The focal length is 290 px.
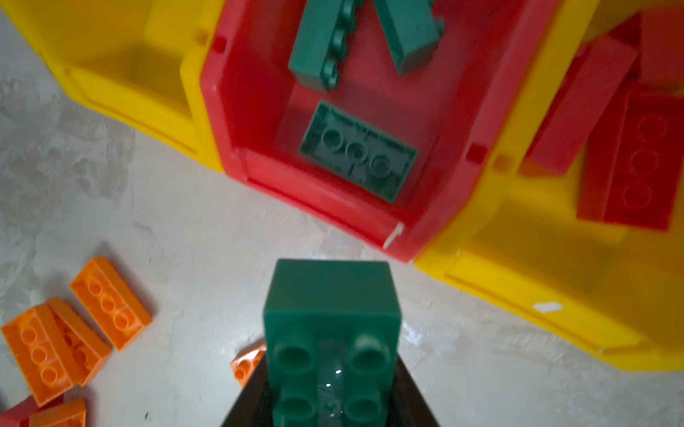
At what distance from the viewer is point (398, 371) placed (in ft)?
0.272

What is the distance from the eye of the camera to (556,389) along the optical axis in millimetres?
192

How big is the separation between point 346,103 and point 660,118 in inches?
6.35

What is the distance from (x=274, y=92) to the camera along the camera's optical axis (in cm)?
16.7

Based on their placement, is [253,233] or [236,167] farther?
[253,233]

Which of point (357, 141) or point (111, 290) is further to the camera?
point (111, 290)

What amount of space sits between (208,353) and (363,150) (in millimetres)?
186

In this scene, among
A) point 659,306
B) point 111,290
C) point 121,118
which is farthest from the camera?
point 111,290

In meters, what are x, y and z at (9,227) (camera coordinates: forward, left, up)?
(0.233, 0.285, -0.011)

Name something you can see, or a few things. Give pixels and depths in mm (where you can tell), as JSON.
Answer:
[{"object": "green brick", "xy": [330, 304], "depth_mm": 66}, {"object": "yellow bin", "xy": [544, 265]}, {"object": "red bin", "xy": [230, 132], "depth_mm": 141}]

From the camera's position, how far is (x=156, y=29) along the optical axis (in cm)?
19.9

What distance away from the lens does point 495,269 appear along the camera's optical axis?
14.4 centimetres

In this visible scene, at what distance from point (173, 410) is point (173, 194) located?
0.163 metres

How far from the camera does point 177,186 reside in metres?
0.211

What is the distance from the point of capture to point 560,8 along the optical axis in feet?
0.335

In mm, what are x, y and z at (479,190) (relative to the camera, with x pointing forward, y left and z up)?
(110, -51, 8)

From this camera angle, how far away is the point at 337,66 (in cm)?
18.1

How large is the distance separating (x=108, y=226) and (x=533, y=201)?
0.304m
